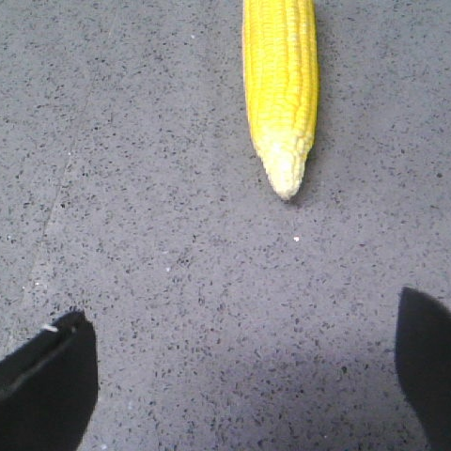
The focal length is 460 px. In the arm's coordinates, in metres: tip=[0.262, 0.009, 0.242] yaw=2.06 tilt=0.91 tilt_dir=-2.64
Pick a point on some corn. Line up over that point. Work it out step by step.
Corn: pixel (283, 85)
Where the gripper would land: (256, 419)
Error right in the picture ~ 0.021 m
Error up in the picture ~ 0.177 m
Picture right, in the arm's axes = (cos(yaw), sin(yaw)) = (cos(2.06), sin(2.06)) = (-0.470, 0.883)
Picture up, in the arm's axes = (-sin(yaw), cos(yaw)) = (-0.883, -0.470)
Move = error right * picture right + error up * picture up = 0.021 * (-0.470, 0.883) + 0.177 * (-0.883, -0.470) = (-0.166, -0.065) m
Target = tip + move = (0.262, 0.009) + (-0.166, -0.065) = (0.096, -0.056) m
Distance to move = sqrt((-0.166)**2 + (-0.065)**2) = 0.178 m
Lined up before the move (within 0.02 m)? 0.178 >= 0.02, so no
